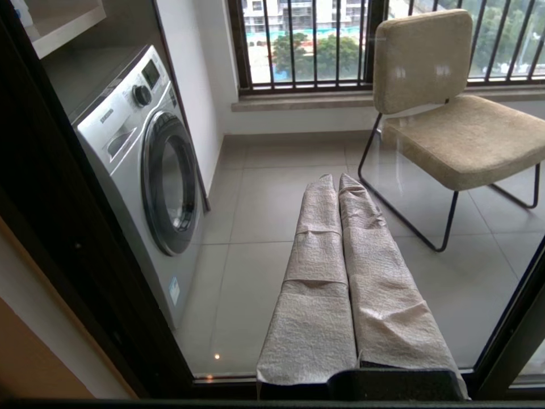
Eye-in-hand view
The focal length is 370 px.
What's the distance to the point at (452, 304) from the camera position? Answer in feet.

4.4

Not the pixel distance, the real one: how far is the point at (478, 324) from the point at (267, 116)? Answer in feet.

5.0

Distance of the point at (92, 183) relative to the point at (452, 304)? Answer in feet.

4.2

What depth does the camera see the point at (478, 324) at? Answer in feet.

4.2

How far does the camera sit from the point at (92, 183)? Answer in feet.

2.1

